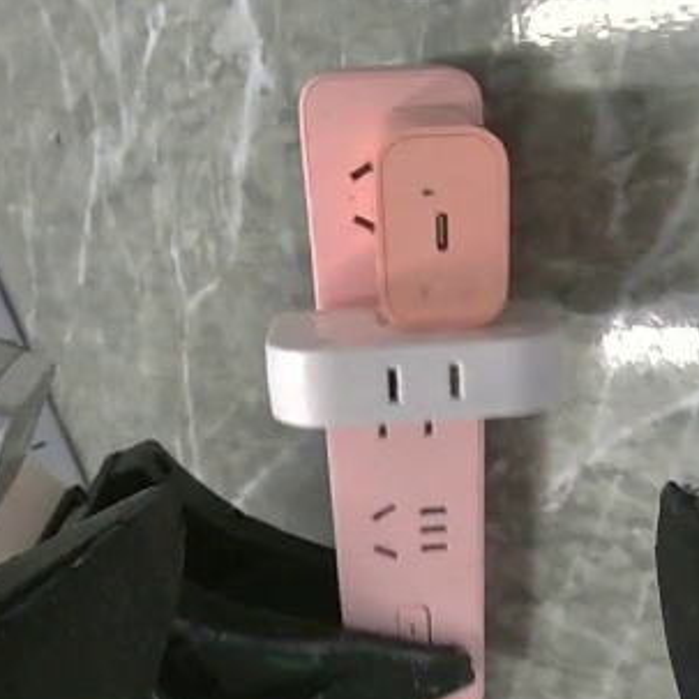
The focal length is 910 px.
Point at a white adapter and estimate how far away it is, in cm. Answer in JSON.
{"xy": [340, 367], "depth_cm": 18.5}
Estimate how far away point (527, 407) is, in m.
0.192
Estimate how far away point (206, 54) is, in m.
0.304
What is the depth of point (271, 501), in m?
0.380
